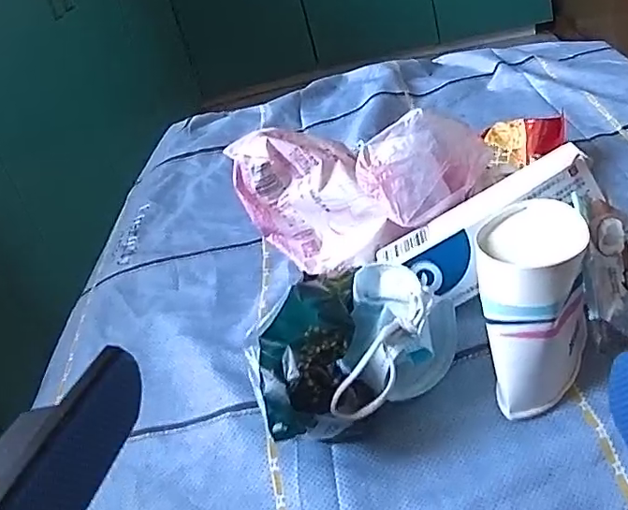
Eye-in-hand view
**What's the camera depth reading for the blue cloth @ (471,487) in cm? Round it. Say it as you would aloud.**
twenty-five centimetres

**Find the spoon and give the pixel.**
not in this picture

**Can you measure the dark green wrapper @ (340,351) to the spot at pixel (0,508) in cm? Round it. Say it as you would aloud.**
twenty-one centimetres

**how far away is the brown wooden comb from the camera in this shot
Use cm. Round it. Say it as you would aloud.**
can't see any brown wooden comb

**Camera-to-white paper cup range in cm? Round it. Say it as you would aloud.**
twenty-three centimetres

